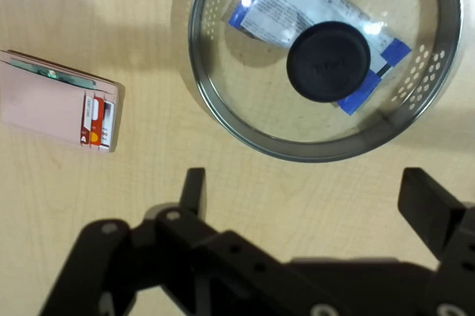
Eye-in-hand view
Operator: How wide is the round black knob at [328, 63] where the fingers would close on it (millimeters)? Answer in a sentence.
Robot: For the round black knob at [328, 63], the width is 53 mm.
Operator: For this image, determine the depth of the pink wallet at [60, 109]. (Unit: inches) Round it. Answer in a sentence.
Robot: In camera coordinates, the pink wallet at [60, 109] has a depth of 13 in.
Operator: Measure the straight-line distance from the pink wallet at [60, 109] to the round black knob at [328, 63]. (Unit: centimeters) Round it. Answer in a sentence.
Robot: The 3D distance between the pink wallet at [60, 109] and the round black knob at [328, 63] comes to 25 cm.
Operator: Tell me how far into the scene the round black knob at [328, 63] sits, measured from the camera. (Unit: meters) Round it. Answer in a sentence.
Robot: From the lens, the round black knob at [328, 63] is about 0.23 m away.
